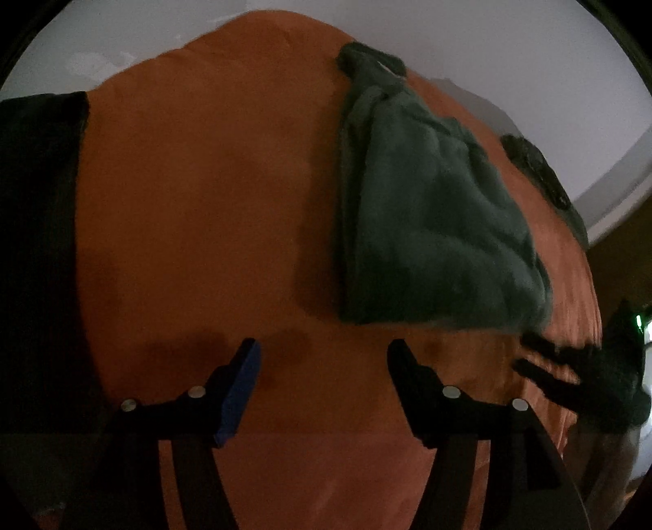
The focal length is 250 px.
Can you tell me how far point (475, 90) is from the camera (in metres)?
0.705

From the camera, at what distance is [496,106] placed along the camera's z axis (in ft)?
2.349
